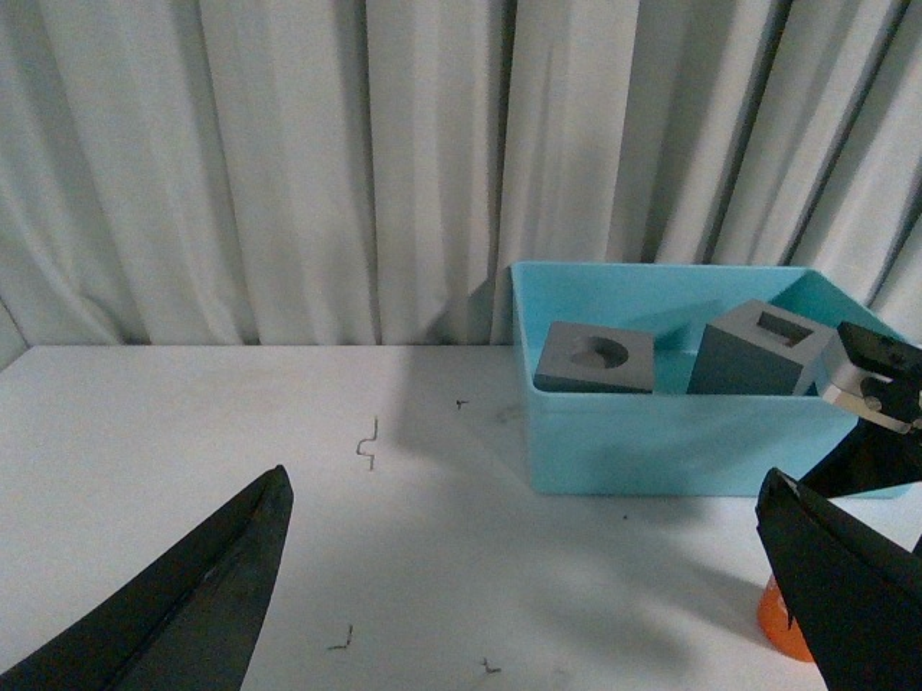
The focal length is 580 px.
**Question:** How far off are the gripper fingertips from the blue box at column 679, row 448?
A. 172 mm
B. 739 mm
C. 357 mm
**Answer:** C

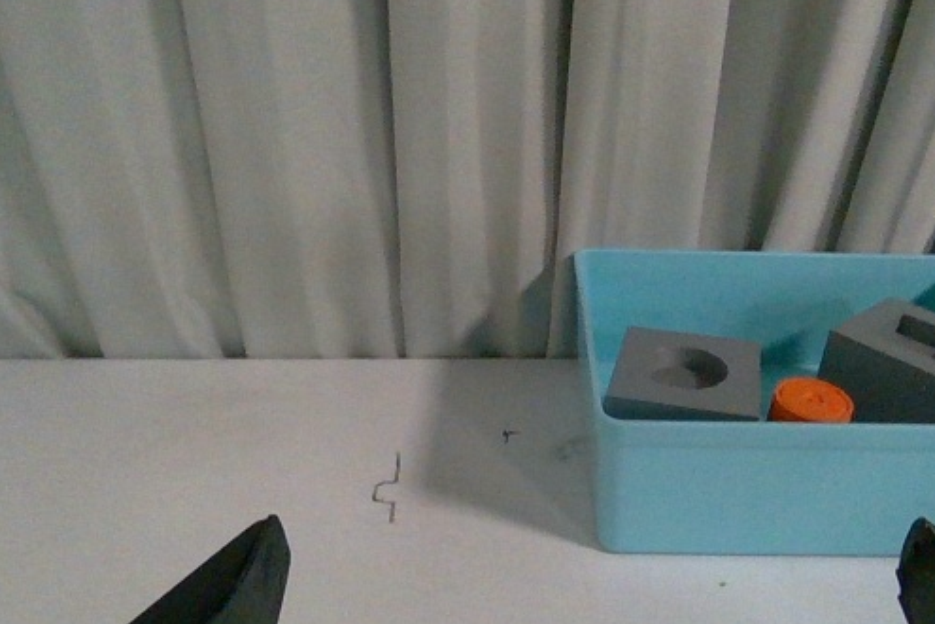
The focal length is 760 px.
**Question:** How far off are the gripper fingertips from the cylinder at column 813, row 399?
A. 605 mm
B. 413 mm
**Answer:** B

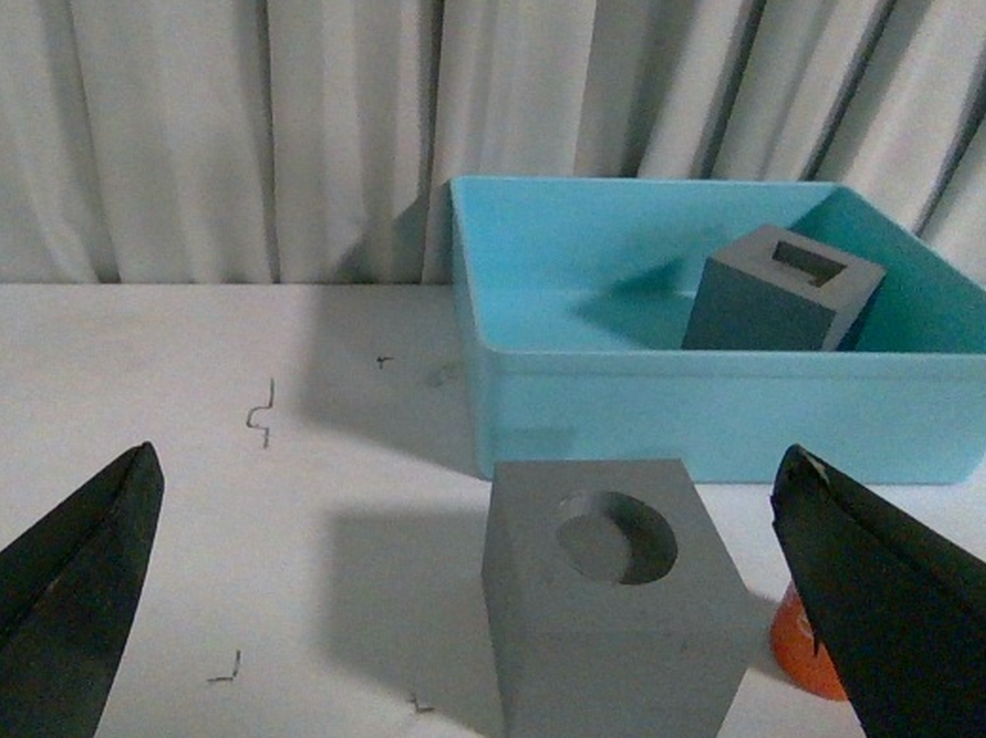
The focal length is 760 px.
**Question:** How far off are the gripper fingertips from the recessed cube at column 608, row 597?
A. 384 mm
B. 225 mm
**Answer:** B

